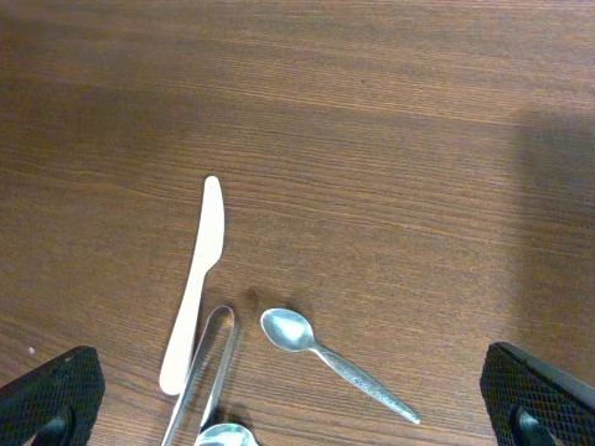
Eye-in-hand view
Query: To centre the knife located at (195, 285), which direction would be productive to pan, right or left?
Result: left
Query: A scan reads the image's pixels row by row starting from the top. Which does it reach first, the knife located at (195, 285) or the small spoon located at (324, 353)?
Result: the knife
Query: To make the knife located at (195, 285) bump the small spoon located at (324, 353) by a sideways shove, should the shove go leftward or rightward, as the camera sees it?
Result: rightward
